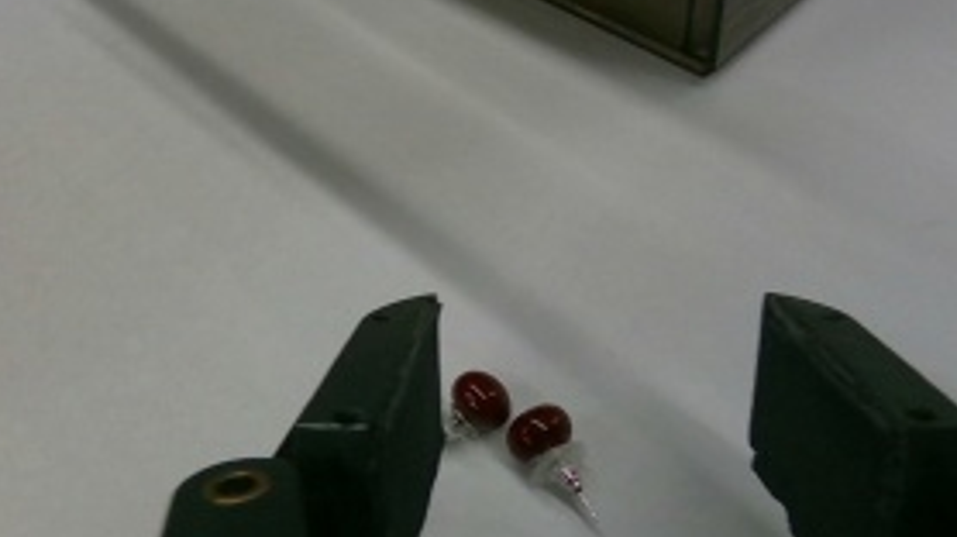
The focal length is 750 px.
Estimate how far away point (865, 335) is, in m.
0.084
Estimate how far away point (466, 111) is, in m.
0.182
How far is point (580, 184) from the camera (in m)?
0.165
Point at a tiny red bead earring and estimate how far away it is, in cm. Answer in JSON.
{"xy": [538, 432], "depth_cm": 12.5}
